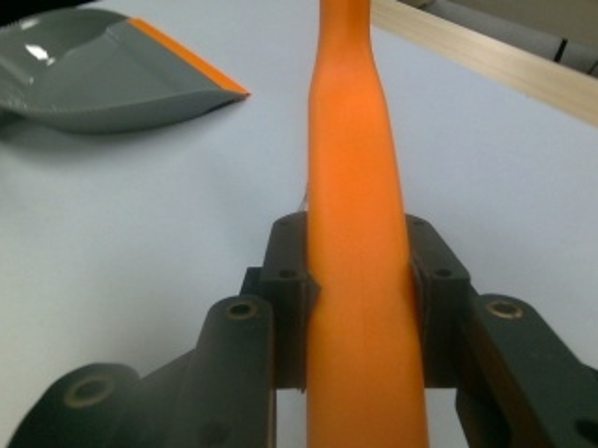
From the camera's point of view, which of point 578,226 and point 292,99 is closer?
point 578,226

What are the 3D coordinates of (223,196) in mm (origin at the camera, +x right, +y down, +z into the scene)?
(-43, -16, 236)

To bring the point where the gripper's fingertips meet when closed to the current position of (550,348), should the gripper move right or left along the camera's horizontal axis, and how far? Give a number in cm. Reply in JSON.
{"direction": "right", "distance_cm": 2.4}

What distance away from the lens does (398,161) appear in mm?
249

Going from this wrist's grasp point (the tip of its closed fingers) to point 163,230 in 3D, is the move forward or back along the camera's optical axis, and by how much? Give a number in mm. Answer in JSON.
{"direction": "forward", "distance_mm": 110}

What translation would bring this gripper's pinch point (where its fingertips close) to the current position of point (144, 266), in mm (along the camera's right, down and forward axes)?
(-90, 15, 95)

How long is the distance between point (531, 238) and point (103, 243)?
0.225 m

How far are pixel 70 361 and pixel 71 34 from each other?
301 mm

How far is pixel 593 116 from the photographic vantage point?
298 millimetres

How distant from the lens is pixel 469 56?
36.0 centimetres

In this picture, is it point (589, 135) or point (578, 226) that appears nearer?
point (578, 226)

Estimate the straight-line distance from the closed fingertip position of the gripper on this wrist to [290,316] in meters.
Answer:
0.041

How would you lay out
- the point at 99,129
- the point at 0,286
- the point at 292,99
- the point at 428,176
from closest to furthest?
the point at 0,286, the point at 428,176, the point at 99,129, the point at 292,99

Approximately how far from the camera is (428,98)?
29.1cm

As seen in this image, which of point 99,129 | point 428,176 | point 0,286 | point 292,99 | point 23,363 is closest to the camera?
point 23,363

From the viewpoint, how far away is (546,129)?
0.860 ft

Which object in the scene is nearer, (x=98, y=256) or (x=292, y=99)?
(x=98, y=256)

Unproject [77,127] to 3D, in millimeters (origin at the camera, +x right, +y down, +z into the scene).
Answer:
(-144, -63, 267)

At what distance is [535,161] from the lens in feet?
0.798

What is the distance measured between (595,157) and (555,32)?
123.6cm

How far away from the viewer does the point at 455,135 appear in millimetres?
262

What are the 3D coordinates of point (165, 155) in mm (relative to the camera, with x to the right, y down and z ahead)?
(-85, -44, 263)

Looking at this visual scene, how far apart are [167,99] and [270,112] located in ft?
0.226

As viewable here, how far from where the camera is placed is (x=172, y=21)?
392 mm

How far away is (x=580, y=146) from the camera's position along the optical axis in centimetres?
25.0

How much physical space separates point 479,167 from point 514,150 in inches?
1.20

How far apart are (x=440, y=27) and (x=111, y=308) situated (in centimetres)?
39.1
